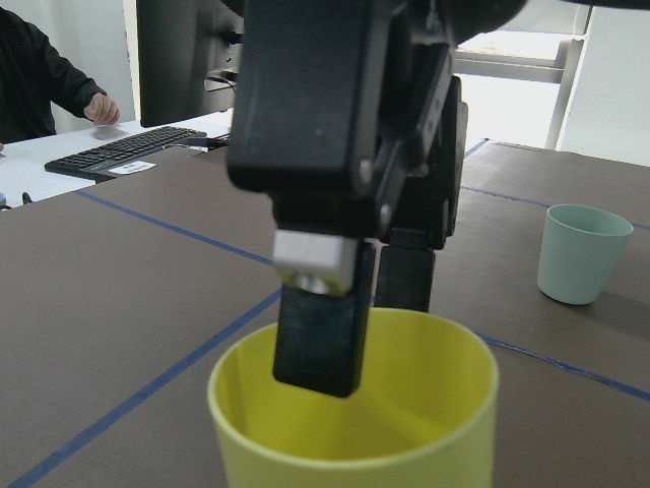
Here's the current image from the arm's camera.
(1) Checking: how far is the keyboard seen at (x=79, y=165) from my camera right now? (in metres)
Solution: About 1.002 m
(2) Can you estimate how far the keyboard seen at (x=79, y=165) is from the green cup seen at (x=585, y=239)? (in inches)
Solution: About 38.0 in
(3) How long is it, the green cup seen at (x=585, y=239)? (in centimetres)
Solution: About 10.1 cm
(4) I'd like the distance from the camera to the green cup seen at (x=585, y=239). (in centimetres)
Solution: About 43.1 cm
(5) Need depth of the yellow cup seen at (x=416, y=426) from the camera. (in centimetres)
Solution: About 15.0 cm
